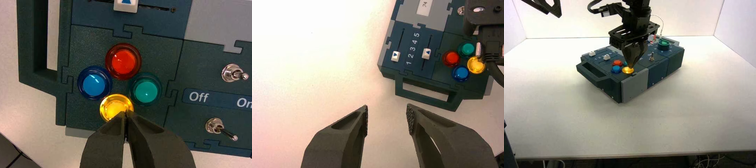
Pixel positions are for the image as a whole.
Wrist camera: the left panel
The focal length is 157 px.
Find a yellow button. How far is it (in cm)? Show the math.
Pixel: (115, 106)
Endpoints: (100, 111), (130, 100)
Apparent size = sqrt((130 - 100)**2 + (111 - 100)**2) = 32 px
True size ~ 3.1 cm
Distance = focal length * true size / apparent size = 157 * 3.1 / 32 = 15.2 cm
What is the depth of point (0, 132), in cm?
26.3
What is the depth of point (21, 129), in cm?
26.0
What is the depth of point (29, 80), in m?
0.148
